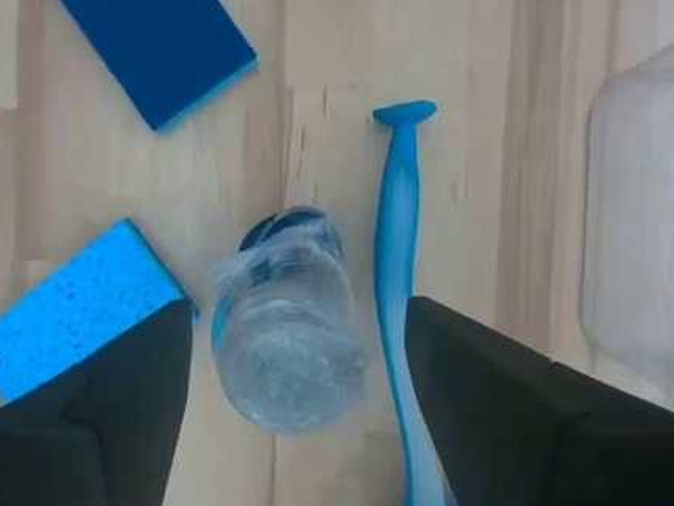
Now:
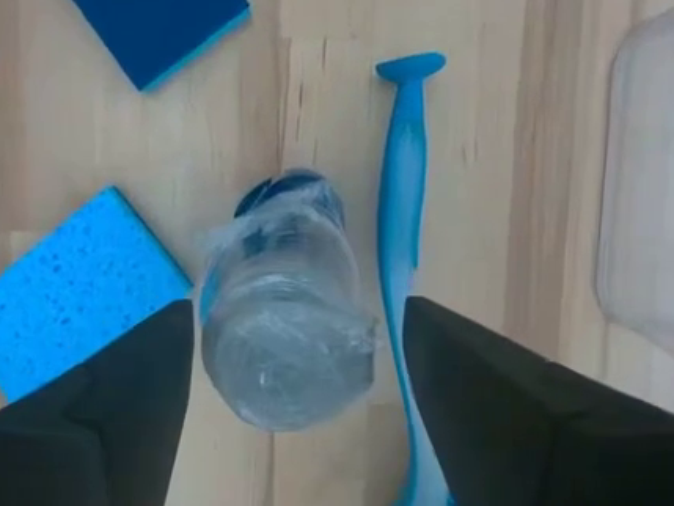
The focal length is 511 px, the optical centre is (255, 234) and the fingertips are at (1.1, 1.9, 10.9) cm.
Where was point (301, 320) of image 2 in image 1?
[305, 337]
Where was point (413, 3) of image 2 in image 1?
[407, 56]
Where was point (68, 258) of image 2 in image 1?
[82, 287]
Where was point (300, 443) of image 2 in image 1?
[302, 451]
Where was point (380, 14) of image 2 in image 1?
[378, 66]
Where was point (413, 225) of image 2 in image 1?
[408, 259]
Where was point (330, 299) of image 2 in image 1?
[330, 320]
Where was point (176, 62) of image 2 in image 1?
[187, 106]
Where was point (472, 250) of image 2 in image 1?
[463, 283]
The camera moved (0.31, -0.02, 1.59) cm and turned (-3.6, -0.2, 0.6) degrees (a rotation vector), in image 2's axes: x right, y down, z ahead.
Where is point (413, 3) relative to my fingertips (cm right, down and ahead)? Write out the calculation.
Match in image 1: (407, 56)
Lens distortion: small
Without the rotation = (407, 56) rotated by (3.6, 0.2, -0.6) degrees = (411, 17)
Disparity in y = 17 - 3 = 14 px
Pixels from centre = 17 - 234 = -217 px
Depth = (focal length * move down - pixels from centre * move ahead) / disparity = (511 * (-0.02) - (-217) * 1.59) / 14 = (-10.22 - (-345.03)) / 14 = 334.81 / 14 = 23.9 cm
Right of the camera = (x - centre x) * depth / focal length = (413 - 255) * 23.9 / 511 = 7.4 cm
Down from the camera = (y - centre y) * depth / focal length = (3 - 234) * 23.9 / 511 = -10.8 cm
From the fingertips = (right, down, depth) - fingertips = (7.4, -10.8, 23.9) - (1.1, 1.9, 10.9) = (6.3, -12.7, 13.0) cm
Between the fingers? no
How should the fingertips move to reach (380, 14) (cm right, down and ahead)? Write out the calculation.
Match in image 1: (378, 66)
Lens distortion: small
Without the rotation = (378, 66) rotated by (3.6, 0.2, -0.6) degrees = (381, 28)
Disparity in y = 28 - 14 = 14 px
Pixels from centre = 28 - 234 = -206 px
Depth = (focal length * move down - pixels from centre * move ahead) / disparity = (511 * (-0.02) - (-206) * 1.59) / 14 = (-10.22 - (-327.54)) / 14 = 317.32 / 14 = 22.7 cm
Right of the camera = (x - centre x) * depth / focal length = (380 - 255) * 22.7 / 511 = 5.6 cm
Down from the camera = (y - centre y) * depth / focal length = (14 - 234) * 22.7 / 511 = -9.8 cm
From the fingertips = (right, down, depth) - fingertips = (5.6, -9.8, 22.7) - (1.1, 1.9, 10.9) = (4.5, -11.7, 11.8) cm
Between the fingers? no
